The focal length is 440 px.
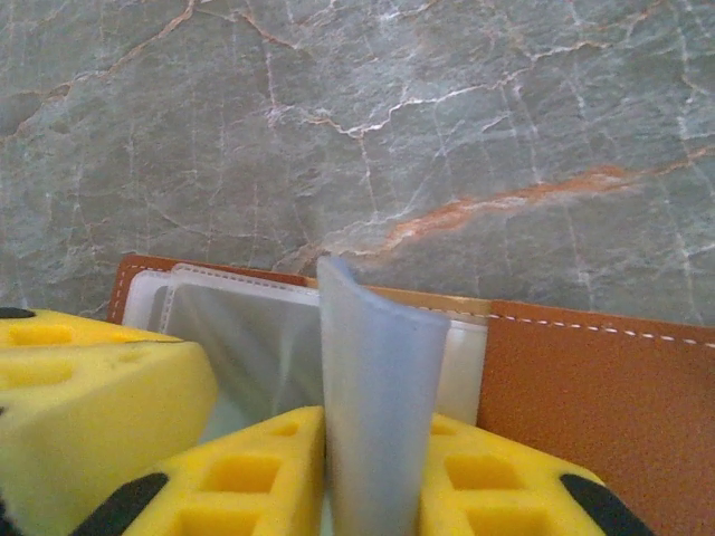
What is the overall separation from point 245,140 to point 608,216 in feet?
0.31

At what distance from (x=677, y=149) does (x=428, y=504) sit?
8.4cm

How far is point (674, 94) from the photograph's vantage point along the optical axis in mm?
90

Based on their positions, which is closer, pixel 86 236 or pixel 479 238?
pixel 479 238

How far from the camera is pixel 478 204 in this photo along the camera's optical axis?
10.0cm

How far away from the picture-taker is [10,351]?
2.84 inches

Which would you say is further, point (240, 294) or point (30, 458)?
point (240, 294)

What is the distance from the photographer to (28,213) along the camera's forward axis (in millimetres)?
147

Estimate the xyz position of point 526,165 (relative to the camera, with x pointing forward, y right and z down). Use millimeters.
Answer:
(98, 37, -22)

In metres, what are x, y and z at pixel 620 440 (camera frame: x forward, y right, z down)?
(0.082, 0.049, 0.033)

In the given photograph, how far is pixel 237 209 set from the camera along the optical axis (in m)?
0.12

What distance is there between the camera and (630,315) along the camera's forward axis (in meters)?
0.09

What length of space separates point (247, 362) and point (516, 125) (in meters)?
0.09

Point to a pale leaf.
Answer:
[375,334]

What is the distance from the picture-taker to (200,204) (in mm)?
124

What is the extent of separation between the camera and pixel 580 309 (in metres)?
0.09

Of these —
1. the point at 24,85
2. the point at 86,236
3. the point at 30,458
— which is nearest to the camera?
the point at 30,458

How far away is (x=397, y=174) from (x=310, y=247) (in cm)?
2.8

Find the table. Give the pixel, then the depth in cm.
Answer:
[335, 113], 11.5 cm

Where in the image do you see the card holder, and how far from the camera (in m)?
[560,402], 0.086 m
